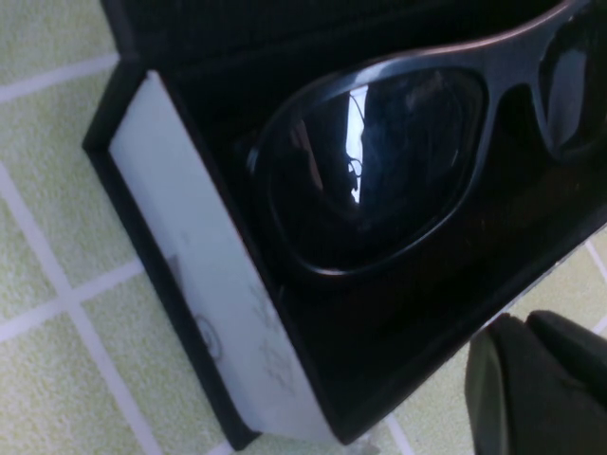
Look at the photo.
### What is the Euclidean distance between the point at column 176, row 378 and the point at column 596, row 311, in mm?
Straight line: 116 millimetres.

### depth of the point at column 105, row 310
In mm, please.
The camera is 110 millimetres from the point at column 105, row 310.

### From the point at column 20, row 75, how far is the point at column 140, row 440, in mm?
About 75 millimetres apart.

